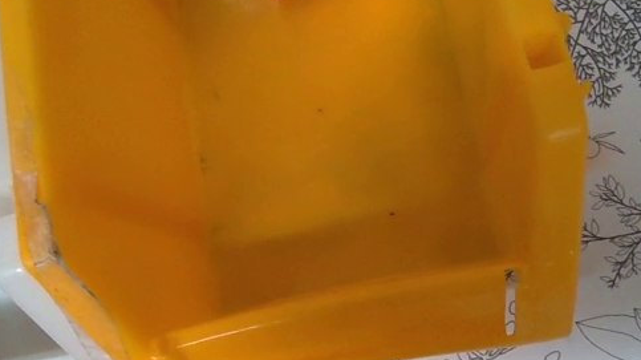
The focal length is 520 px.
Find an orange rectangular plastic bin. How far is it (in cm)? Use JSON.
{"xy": [271, 190], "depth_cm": 18.4}
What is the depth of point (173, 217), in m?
0.163
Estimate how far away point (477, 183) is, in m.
0.170
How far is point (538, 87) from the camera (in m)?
0.097
